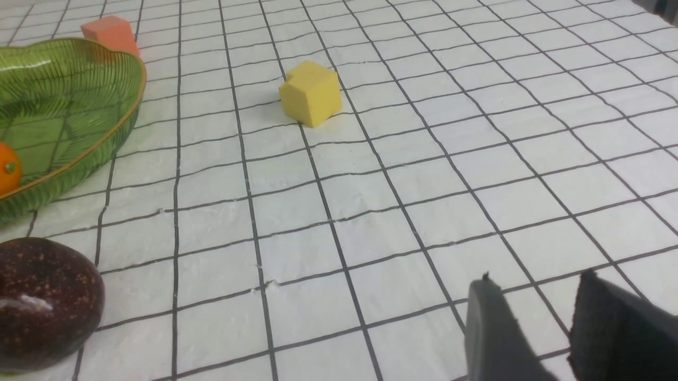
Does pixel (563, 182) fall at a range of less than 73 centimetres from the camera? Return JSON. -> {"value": true}
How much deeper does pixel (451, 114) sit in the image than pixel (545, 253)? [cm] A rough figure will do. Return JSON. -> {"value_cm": 11}
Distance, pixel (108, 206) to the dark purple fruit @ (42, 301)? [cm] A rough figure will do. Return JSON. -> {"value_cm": 12}
